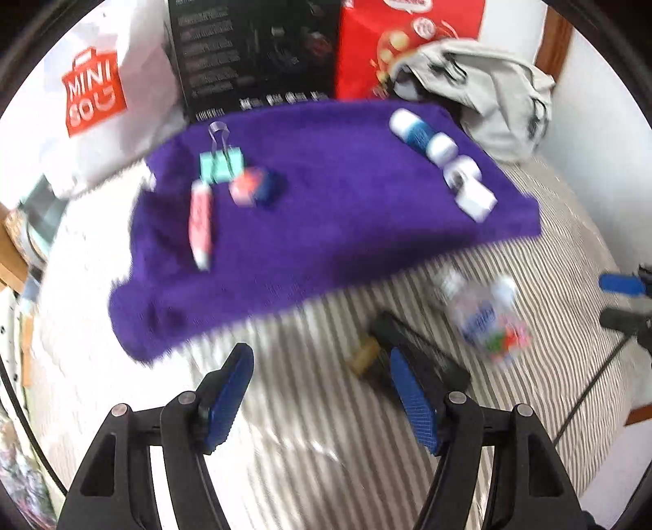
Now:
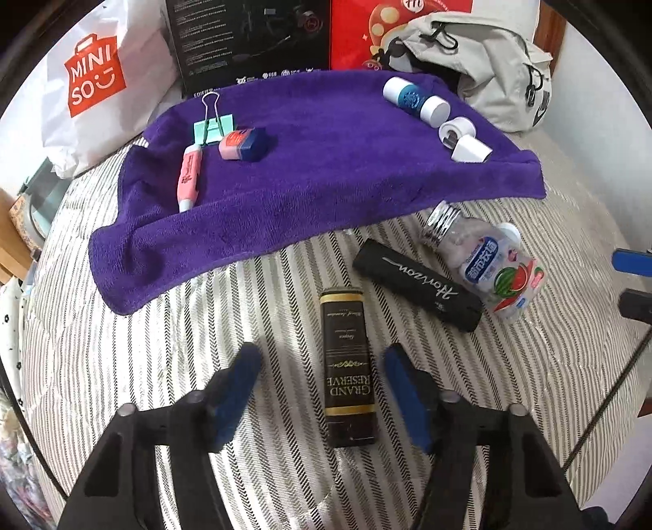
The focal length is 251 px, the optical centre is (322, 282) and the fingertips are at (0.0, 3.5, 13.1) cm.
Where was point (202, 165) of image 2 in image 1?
[213, 207]
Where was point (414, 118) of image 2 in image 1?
[420, 156]
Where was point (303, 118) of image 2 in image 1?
[313, 156]
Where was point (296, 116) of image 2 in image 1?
[306, 153]
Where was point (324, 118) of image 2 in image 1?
[334, 157]
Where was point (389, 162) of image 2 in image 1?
[397, 209]
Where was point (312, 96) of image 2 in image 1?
[320, 131]
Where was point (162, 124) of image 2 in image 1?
[167, 157]
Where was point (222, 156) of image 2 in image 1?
[234, 201]
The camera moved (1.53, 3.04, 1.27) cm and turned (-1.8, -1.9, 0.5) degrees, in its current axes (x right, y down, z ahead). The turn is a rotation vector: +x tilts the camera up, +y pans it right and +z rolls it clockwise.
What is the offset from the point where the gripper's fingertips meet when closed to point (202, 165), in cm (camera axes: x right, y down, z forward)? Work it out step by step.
In image 1: (213, 207)
Lens distortion: too large to triangulate
Depth by eye ≈ 18.2 cm
Right of the camera ≈ -10.3 cm
Down from the camera ≈ -10.1 cm
Offset = (right, down, depth) - fingertips = (-10.3, -10.1, 18.2) - (0.0, 3.5, 13.1) = (-10.3, -13.6, 5.1) cm
Is that point where the fingertips would close? no
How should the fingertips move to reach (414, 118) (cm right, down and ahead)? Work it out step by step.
In image 1: (420, 156)
Lens distortion: too large to triangulate
Depth by eye ≈ 22.0 cm
Right of the camera ≈ 10.3 cm
Down from the camera ≈ -18.1 cm
Offset = (right, down, depth) - fingertips = (10.3, -18.1, 22.0) - (0.0, 3.5, 13.1) = (10.3, -21.6, 8.9) cm
Is that point where the fingertips would close? no
